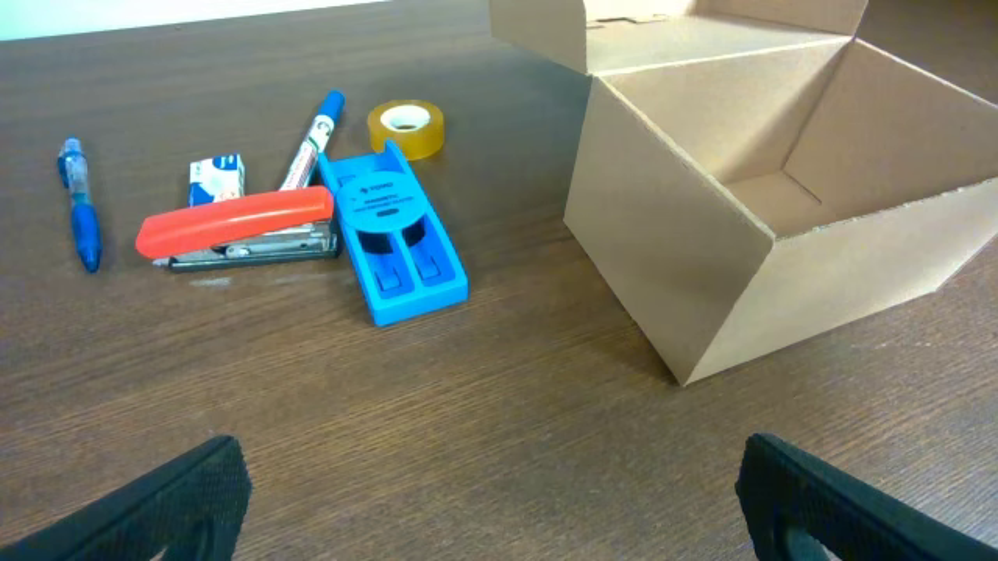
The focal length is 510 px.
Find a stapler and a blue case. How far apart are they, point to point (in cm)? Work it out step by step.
Stapler: at (234, 226), depth: about 26.9 cm
Blue case: at (396, 242), depth: about 28.2 cm
Offset in the image plane: about 8.5 cm
Depth offset = 28.2 - 26.9 = 1.3 cm
Straight-line distance = sqrt(offset in the image plane^2 + depth offset^2) = sqrt(8.5^2 + 1.3^2) = 8.6 cm
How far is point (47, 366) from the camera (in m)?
0.244
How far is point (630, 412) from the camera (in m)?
0.248
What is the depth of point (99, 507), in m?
0.067
